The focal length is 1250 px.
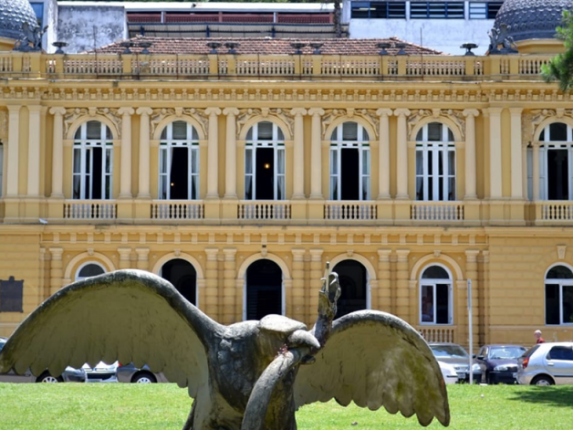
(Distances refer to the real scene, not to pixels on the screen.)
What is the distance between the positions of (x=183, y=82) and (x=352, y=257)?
26.8 ft

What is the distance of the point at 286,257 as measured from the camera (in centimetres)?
4213

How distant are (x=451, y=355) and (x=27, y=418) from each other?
15810 mm

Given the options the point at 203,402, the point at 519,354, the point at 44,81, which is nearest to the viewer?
the point at 203,402

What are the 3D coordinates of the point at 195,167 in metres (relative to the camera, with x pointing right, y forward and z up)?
(-3.13, 42.92, 1.63)

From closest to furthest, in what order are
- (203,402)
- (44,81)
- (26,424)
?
(203,402) < (26,424) < (44,81)

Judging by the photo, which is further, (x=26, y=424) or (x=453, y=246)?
(x=453, y=246)

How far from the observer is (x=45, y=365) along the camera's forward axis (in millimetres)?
13110

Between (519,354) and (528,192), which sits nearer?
(519,354)

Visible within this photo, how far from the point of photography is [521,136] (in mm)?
42534

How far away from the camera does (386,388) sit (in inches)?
532

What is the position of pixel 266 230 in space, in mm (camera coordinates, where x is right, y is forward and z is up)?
(-657, 41745, -519)

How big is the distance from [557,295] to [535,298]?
923mm

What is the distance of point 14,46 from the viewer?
42.4 meters

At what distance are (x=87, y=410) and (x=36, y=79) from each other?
20347mm

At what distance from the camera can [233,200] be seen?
1665 inches

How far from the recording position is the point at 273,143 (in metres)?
42.8

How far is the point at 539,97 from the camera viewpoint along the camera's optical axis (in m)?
42.4

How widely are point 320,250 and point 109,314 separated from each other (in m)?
28.7

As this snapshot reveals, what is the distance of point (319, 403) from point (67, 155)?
814 inches

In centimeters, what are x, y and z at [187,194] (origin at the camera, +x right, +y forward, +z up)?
(-340, 4285, 72)

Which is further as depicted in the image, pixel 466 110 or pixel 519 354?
pixel 466 110

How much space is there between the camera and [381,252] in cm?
4201
